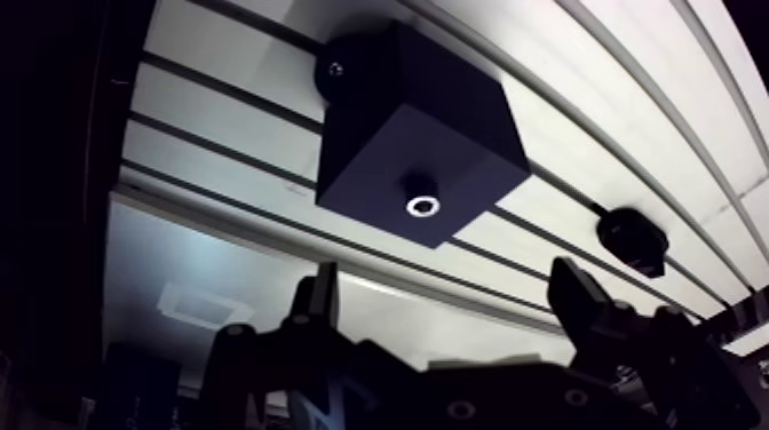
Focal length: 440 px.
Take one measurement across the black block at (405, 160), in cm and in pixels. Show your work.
Actual size ≈ 9.9 cm
Edges: (380, 228), (448, 50)
Size in pixels = sqrt((448 - 380)^2 + (228 - 50)^2) = 191 px
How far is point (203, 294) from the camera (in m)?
0.42
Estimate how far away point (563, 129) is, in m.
0.26
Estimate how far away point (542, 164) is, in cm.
28.6
